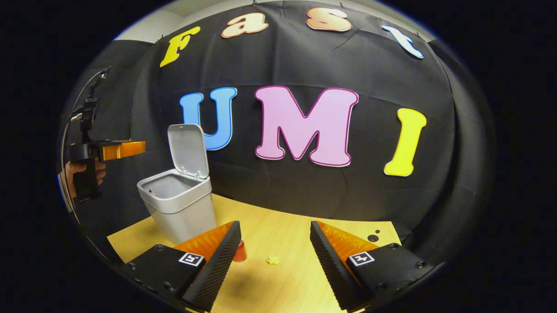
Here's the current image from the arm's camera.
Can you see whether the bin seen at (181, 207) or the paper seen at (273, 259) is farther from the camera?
The paper.
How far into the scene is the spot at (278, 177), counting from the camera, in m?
0.605 m.
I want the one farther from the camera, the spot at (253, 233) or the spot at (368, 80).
The spot at (253, 233).
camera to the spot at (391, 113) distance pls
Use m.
0.398 m.
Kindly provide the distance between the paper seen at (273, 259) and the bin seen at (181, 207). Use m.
0.347 m.
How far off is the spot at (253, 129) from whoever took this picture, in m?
0.549 m.
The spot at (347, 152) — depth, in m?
0.492 m.
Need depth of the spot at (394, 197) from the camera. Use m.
0.511 m.
